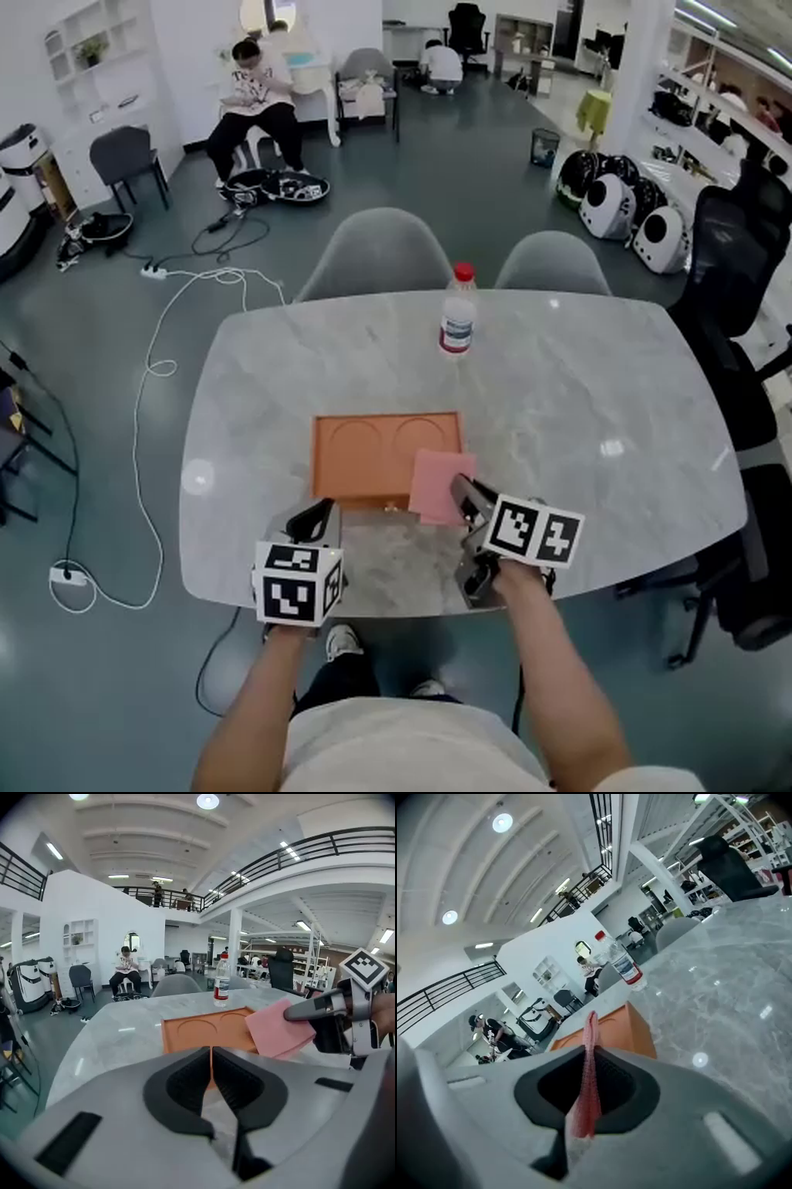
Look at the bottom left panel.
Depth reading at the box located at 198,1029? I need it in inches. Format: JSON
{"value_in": 9.6}
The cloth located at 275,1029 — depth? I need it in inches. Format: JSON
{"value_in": 7.1}
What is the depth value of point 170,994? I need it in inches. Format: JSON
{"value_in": 30.6}
